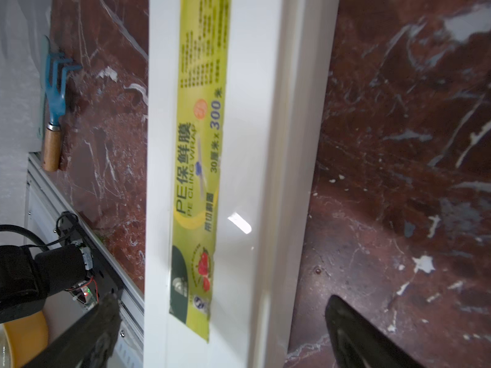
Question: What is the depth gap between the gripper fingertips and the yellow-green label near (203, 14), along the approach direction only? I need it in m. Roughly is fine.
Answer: 0.05 m

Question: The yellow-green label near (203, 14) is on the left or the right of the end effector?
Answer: Left

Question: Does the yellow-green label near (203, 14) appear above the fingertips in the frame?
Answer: Yes

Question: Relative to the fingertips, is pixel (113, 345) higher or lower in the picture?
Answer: Lower

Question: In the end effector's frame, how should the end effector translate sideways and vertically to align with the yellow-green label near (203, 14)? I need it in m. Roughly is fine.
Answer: 0.01 m left, 0.11 m up

